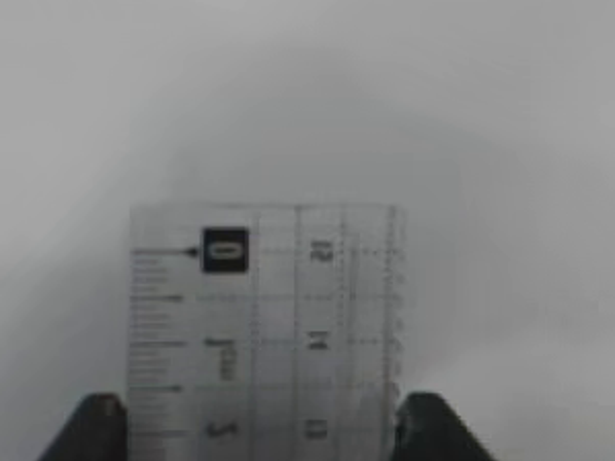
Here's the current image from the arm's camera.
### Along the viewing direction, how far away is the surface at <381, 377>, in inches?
4.5 inches.

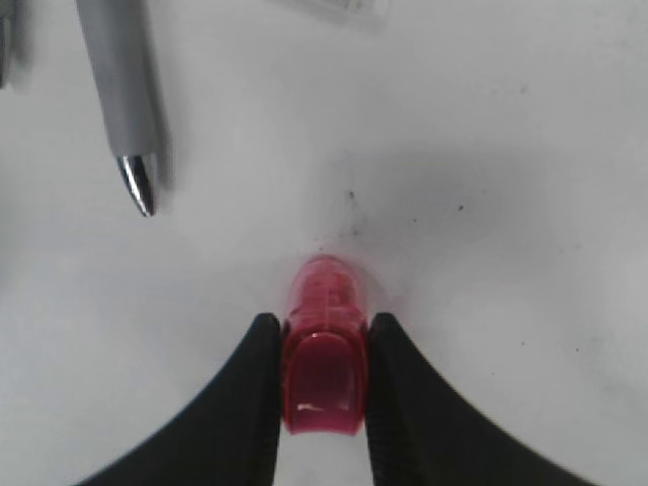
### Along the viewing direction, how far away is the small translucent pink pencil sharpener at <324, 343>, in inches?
4.0 inches.

